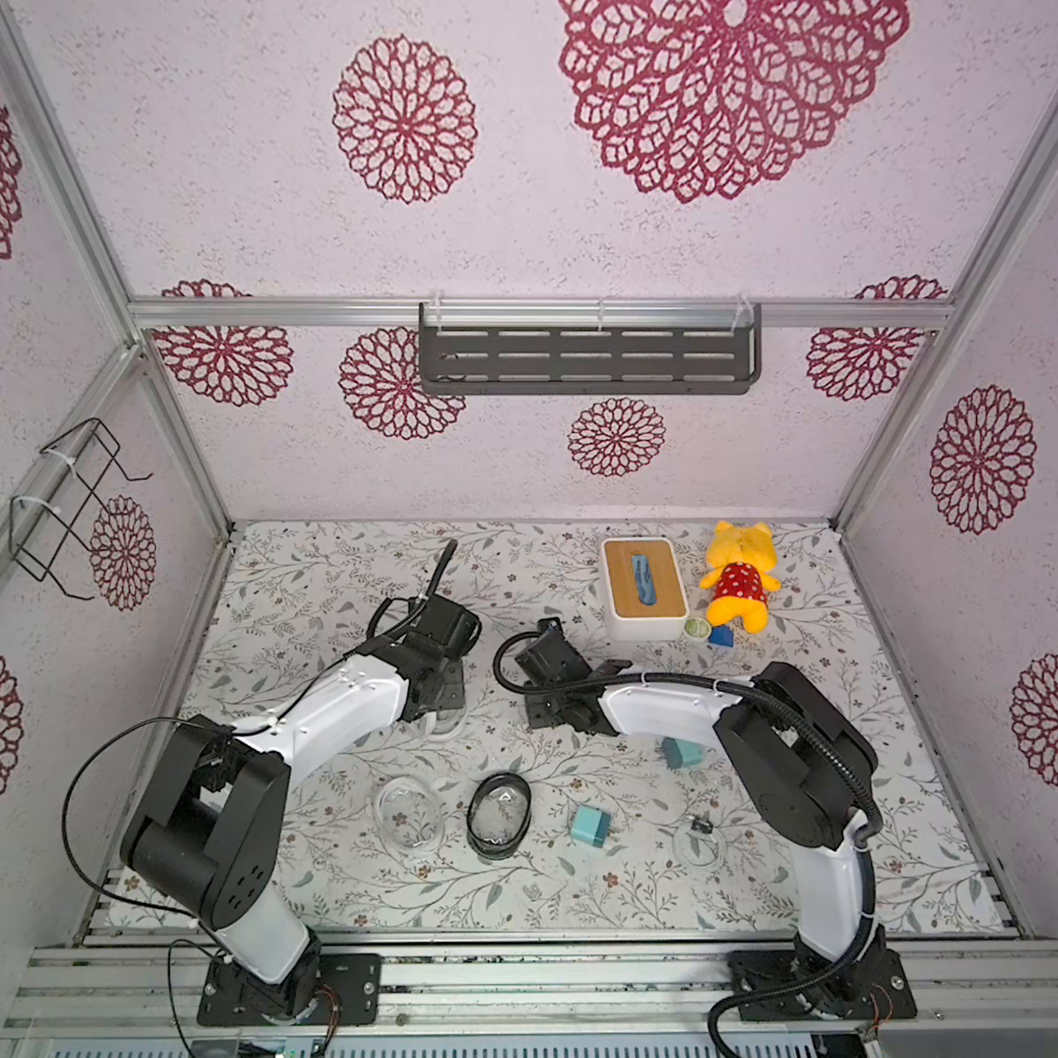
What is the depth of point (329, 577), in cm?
115.9
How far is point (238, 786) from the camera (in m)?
0.456
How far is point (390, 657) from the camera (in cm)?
65.5
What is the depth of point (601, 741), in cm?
95.2
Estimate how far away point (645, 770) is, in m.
0.931
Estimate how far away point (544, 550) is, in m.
1.206
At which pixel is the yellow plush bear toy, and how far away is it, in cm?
(740, 581), 106.4 cm
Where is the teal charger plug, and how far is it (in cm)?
(591, 824), 86.1 cm
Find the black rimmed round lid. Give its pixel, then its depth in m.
(499, 808), 0.893 m
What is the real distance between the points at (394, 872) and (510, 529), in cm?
63.7
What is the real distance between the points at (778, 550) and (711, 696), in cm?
70.2
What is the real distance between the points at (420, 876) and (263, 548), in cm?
66.5
